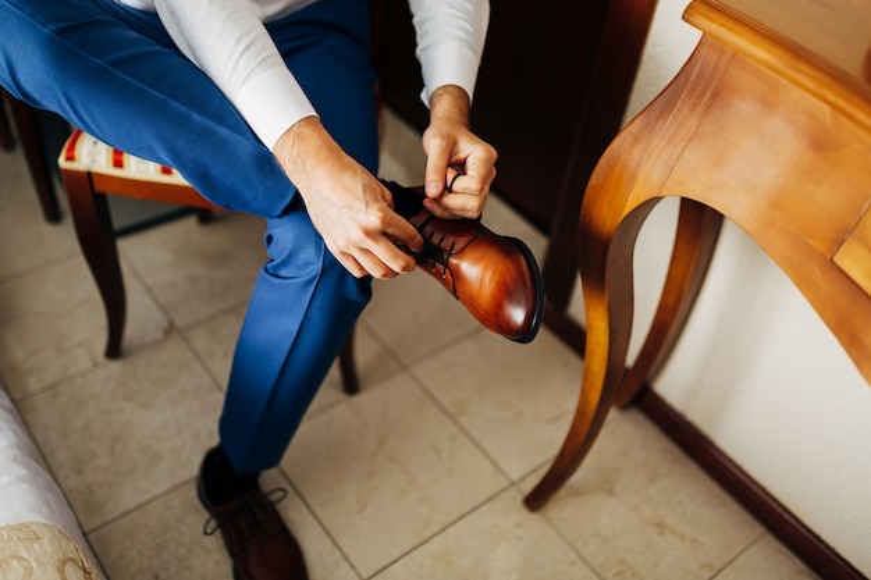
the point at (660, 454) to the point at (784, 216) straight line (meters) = 0.9
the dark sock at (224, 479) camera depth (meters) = 2.1
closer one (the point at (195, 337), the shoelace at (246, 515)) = shoelace at (246, 515)
